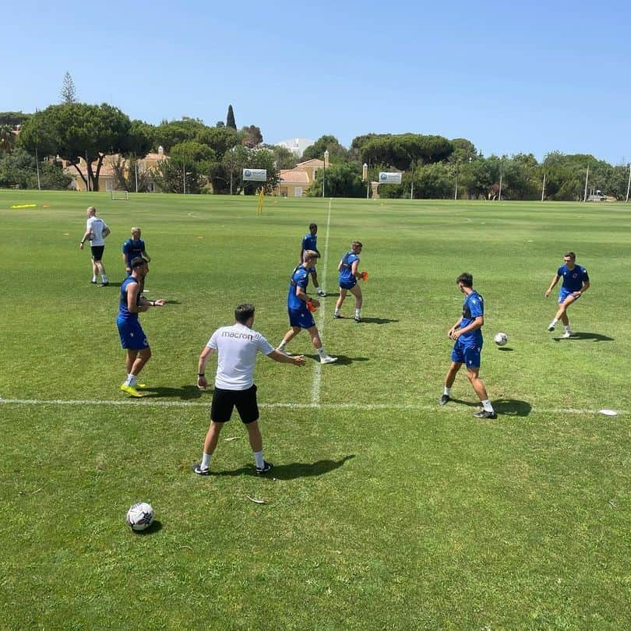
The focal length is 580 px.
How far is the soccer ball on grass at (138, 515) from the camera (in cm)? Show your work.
Endpoints: (140, 501), (140, 532)
True size ~ 30.3 cm
Apparent size = 532 - 501 = 31 px
Depth = focal length * true size / apparent size = 580 * 30.3 / 31 = 566.9 cm
